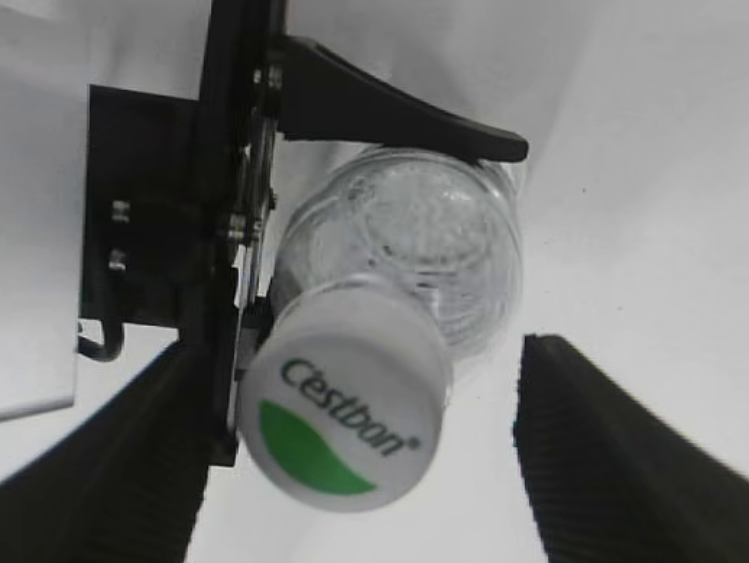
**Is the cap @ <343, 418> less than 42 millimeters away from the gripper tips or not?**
yes

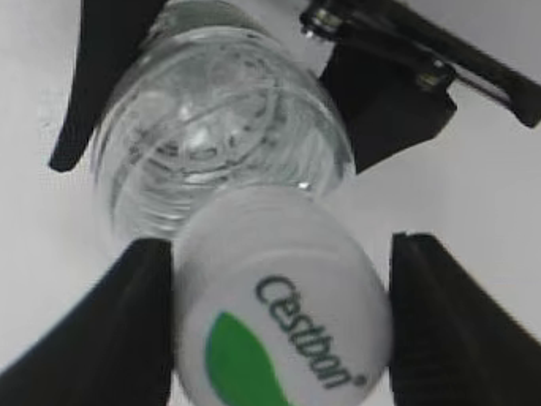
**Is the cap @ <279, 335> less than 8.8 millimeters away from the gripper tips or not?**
no

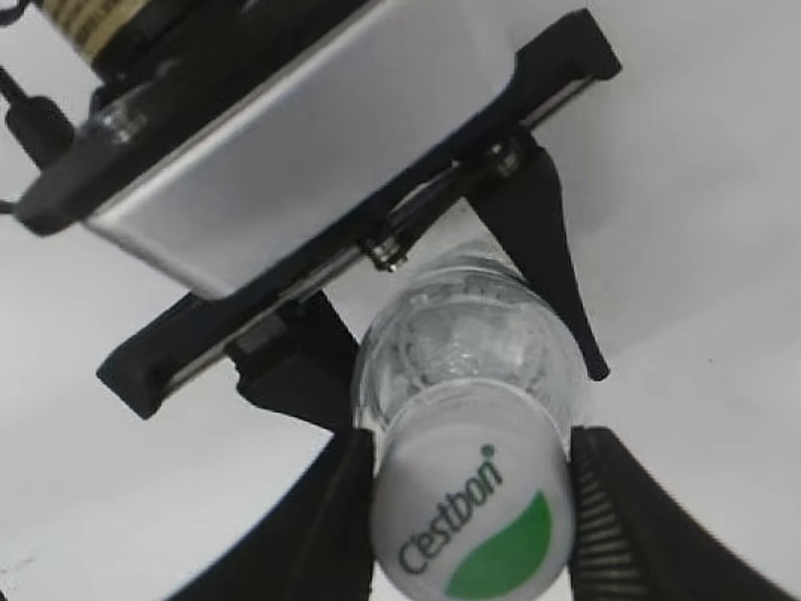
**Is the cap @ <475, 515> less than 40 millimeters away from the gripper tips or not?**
yes

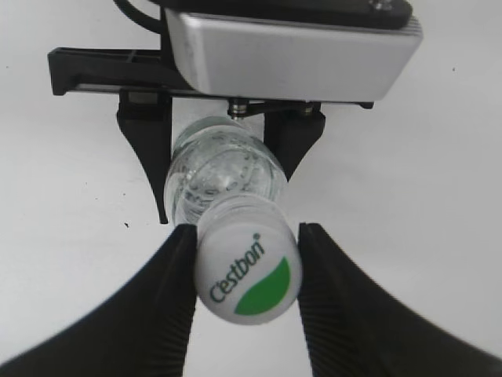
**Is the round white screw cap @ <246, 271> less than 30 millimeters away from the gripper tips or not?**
yes

